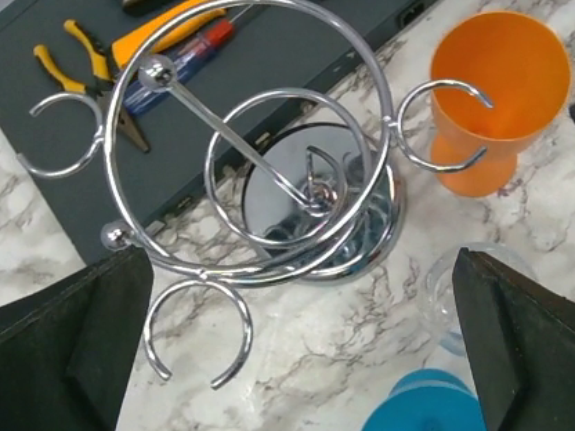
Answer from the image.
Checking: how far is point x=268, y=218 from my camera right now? 483 mm
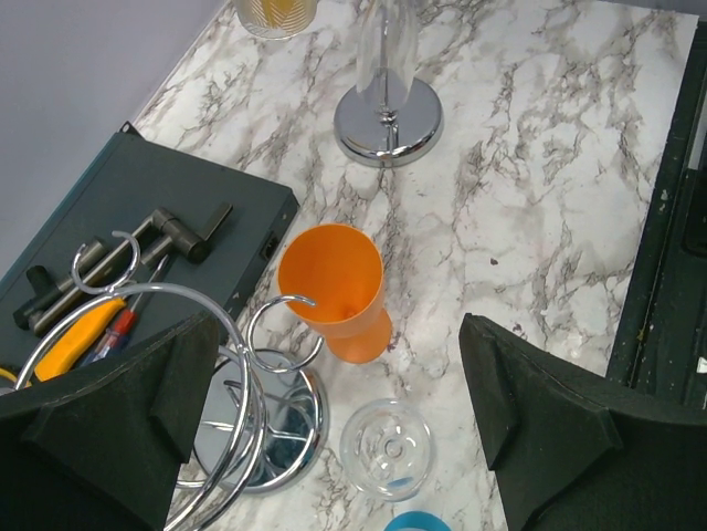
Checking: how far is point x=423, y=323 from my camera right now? 476 mm
